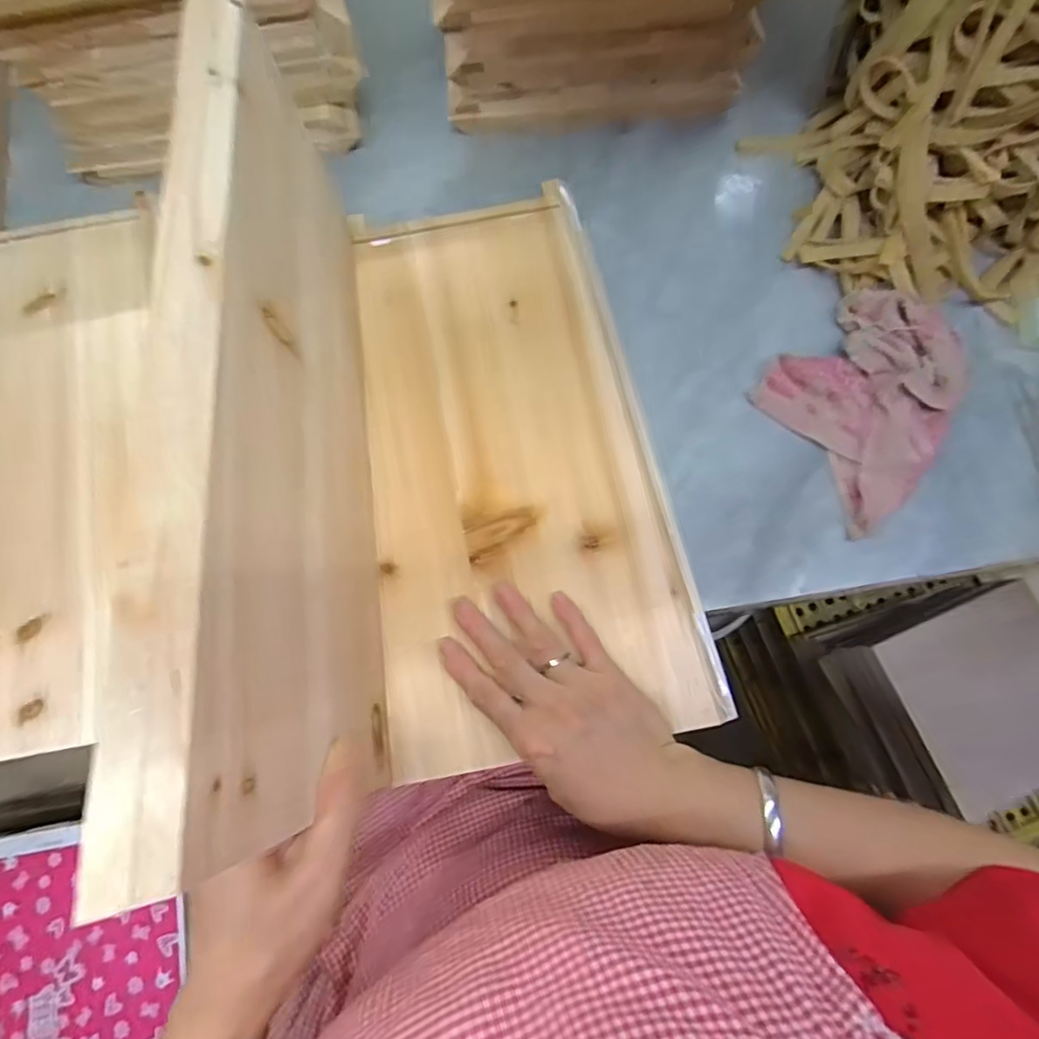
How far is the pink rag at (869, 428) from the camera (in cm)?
43.9
